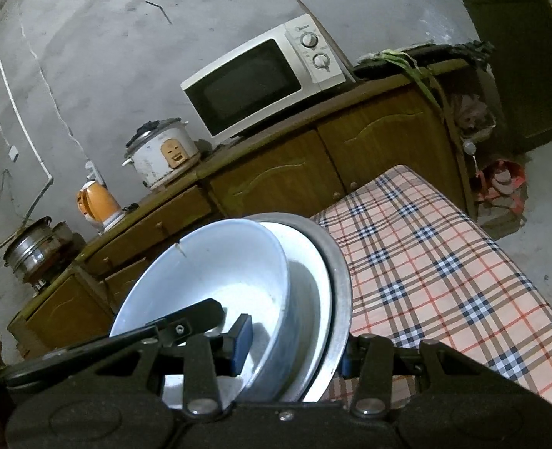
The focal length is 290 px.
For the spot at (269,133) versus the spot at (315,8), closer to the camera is the spot at (269,133).
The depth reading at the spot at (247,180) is 34.5 inches.
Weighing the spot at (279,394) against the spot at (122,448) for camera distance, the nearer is the spot at (122,448).
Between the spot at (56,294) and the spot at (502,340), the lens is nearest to the spot at (502,340).
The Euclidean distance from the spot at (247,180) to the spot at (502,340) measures 30.6 inches.
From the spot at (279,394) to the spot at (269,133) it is 31.1 inches.
